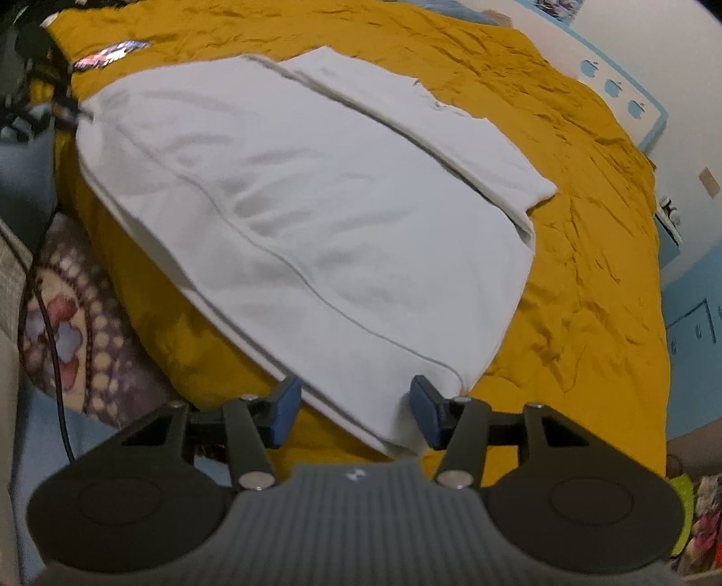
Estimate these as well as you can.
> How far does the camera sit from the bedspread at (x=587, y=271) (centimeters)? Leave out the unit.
39.0
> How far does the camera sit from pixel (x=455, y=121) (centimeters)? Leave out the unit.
51.5
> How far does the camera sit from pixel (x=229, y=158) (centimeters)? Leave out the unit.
24.7
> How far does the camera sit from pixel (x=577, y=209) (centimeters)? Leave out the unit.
49.9
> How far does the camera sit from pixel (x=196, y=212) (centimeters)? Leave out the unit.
21.7
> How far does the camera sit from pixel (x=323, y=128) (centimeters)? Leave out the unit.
32.2
